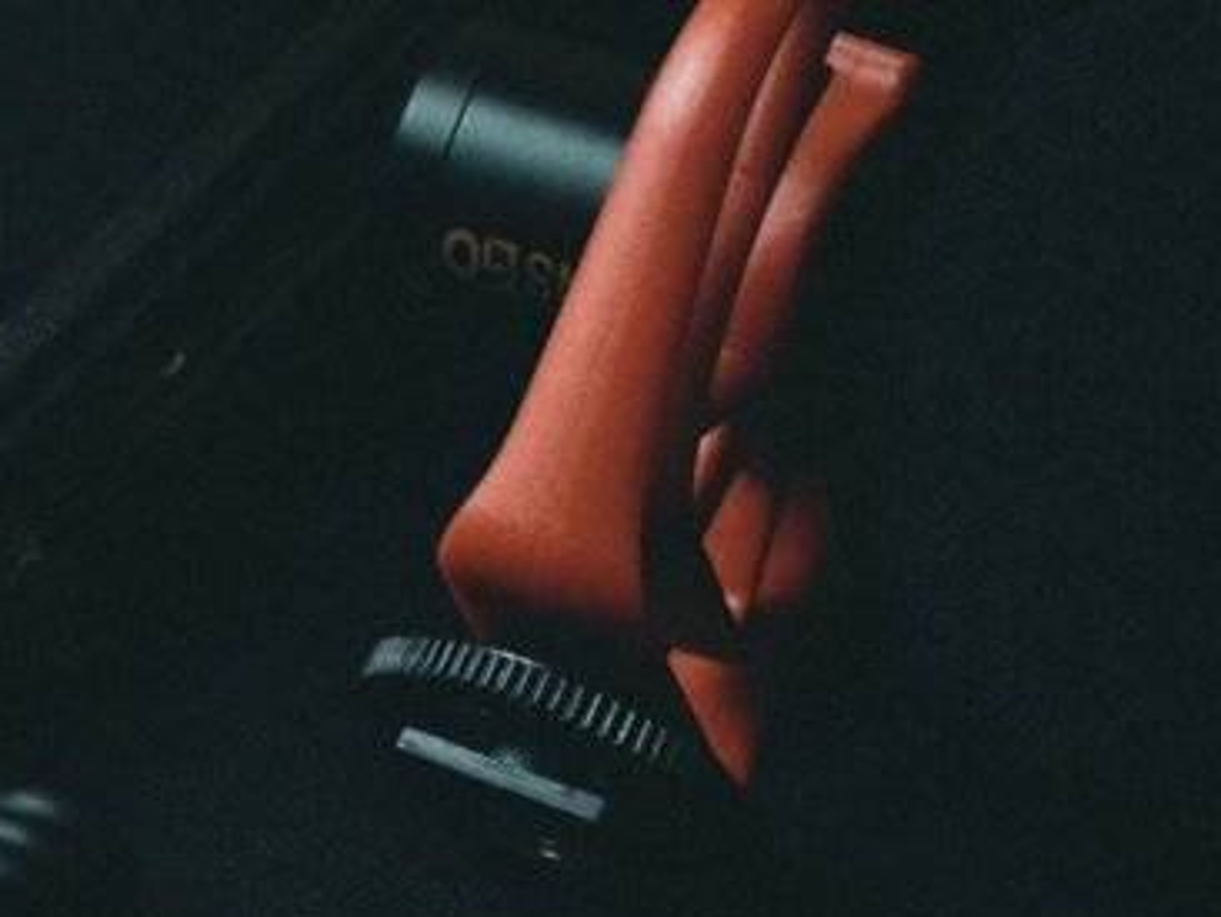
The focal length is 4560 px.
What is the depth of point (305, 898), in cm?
35.6
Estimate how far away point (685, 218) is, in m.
0.307
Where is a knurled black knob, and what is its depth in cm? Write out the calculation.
Position in the image: (545, 745)
Endpoints: (365, 671), (722, 815)
Size in the image = sqrt((722 - 365)^2 + (815 - 671)^2) = 385 px
True size ≈ 2.8 cm
Distance from the camera = focal length * true size / size in the image = 4560 * 2.8 / 385 = 33.2 cm
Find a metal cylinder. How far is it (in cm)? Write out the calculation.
Position in the image: (512, 158)
Endpoints: (465, 288), (552, 38)
Size in the image = sqrt((552 - 465)^2 + (288 - 38)^2) = 265 px
True size ≈ 2.0 cm
Distance from the camera = focal length * true size / size in the image = 4560 * 2.0 / 265 = 34.4 cm
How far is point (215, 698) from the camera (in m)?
0.367
